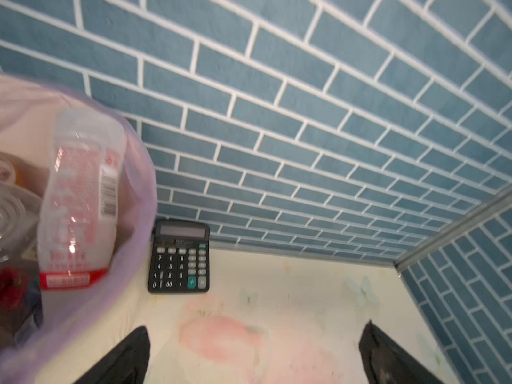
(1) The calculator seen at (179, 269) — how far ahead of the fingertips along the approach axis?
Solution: Roughly 29.0cm.
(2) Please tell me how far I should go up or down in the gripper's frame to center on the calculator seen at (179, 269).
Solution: Shift 21.8cm down.
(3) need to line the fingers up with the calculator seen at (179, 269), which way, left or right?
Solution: I'm going with left.
